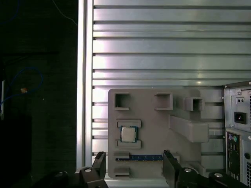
- What's the distance between the open pc case at (237, 129) and the spot at (149, 175)?
A: 22cm B: 34cm C: 15cm D: 10cm
- A
- What's the camera depth reading for the memory stick at (145, 158)?
A: 16cm B: 7cm C: 35cm
- C
- Give me the range from the camera to the table at (157, 51).
A: 38cm B: 77cm C: 155cm
- A
